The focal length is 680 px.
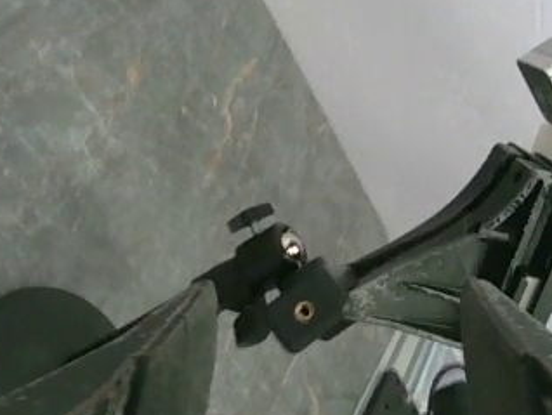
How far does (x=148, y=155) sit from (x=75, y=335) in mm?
172

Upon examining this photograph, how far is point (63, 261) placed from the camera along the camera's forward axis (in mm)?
454

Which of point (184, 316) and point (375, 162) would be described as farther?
point (375, 162)

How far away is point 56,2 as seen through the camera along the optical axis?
0.524 metres

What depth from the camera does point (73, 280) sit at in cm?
45.6

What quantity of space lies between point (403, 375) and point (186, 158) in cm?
34.4

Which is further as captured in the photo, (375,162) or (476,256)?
(375,162)

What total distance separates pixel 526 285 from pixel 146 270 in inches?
11.18

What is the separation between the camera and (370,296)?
1.056ft

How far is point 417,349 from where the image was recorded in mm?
778

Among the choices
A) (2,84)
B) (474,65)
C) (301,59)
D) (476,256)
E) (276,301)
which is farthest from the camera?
(301,59)

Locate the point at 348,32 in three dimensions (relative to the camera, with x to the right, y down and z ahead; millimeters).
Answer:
(84, -204, 786)

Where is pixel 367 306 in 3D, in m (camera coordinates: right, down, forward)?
(0.043, 0.047, 0.319)

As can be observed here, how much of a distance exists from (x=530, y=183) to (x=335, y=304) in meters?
0.112

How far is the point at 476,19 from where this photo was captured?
2.371 ft

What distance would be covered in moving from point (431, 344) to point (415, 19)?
1.255 ft

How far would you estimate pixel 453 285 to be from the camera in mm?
326

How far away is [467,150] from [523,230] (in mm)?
479

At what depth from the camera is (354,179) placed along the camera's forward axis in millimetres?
806

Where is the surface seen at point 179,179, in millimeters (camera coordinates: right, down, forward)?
(-77, -23, 566)

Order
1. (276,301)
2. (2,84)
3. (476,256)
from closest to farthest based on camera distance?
1. (276,301)
2. (476,256)
3. (2,84)

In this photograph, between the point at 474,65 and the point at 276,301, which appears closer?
the point at 276,301

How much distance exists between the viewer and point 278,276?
1.048 feet
